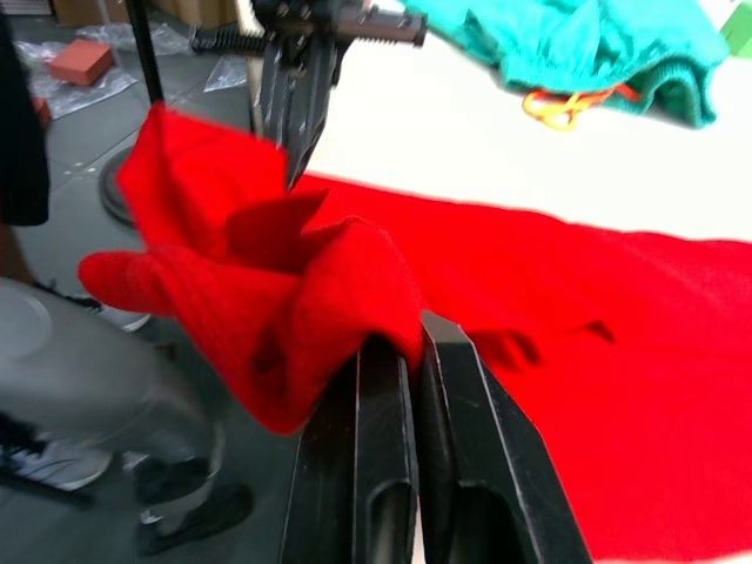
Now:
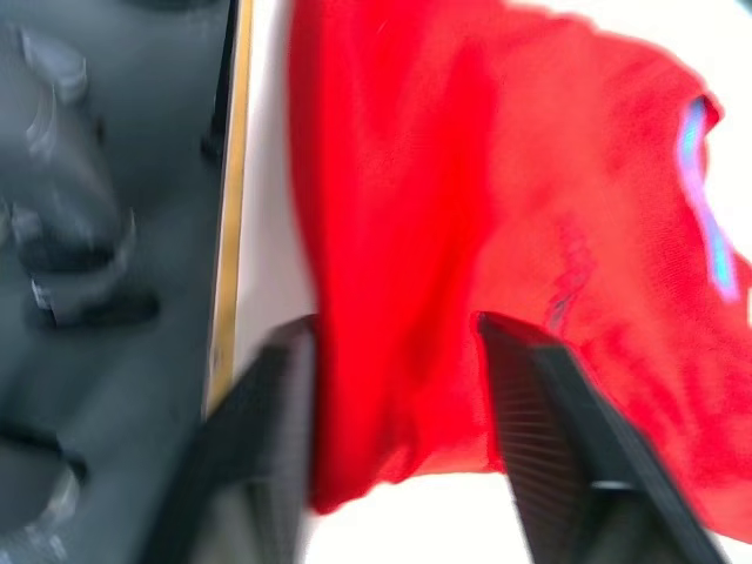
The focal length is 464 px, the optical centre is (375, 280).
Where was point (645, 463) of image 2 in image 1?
on the gripper
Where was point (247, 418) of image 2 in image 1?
on the gripper
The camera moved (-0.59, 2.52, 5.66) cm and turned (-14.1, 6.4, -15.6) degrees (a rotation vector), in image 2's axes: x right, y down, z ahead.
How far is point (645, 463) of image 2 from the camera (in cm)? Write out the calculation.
Same point in image 1: it moves with the camera, so can't triangulate
Depth by eye: about 6.0 cm
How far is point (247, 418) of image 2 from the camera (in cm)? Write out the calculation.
Same point in image 1: it moves with the camera, so can't triangulate
Depth by eye: about 6.4 cm
